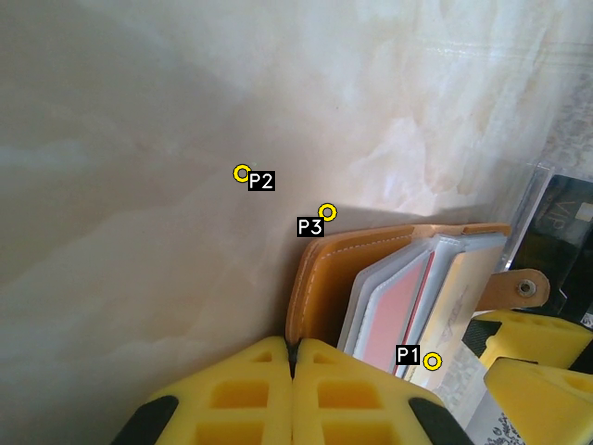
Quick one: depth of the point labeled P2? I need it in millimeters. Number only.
67

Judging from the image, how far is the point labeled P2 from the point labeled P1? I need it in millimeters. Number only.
150

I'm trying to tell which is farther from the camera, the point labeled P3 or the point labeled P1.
point labeled P1

